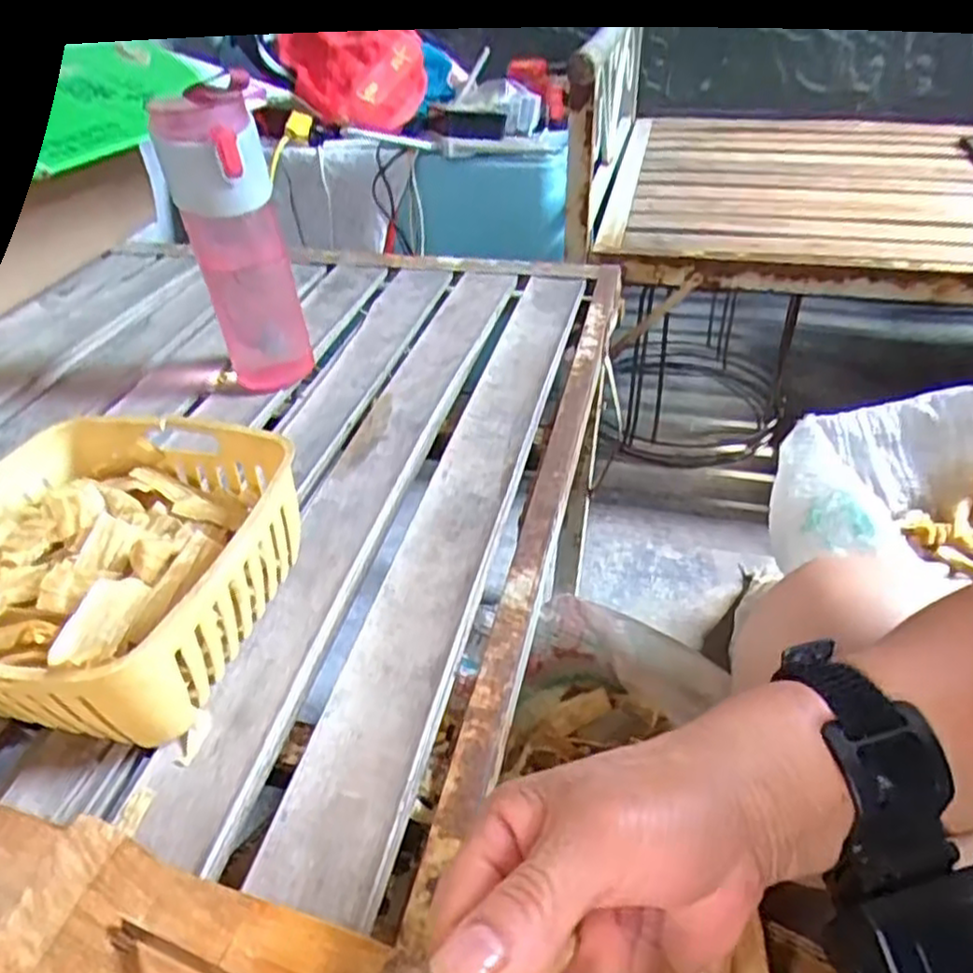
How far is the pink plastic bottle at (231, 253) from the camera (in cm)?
57.3
